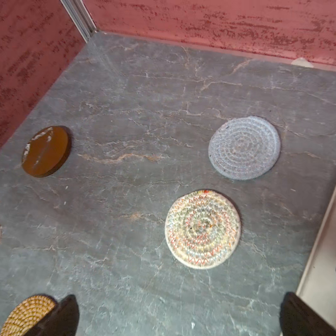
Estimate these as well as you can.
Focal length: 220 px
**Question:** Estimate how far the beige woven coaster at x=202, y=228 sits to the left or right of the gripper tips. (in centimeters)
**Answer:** right 4.0

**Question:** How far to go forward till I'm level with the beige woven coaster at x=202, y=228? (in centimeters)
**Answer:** 18.1

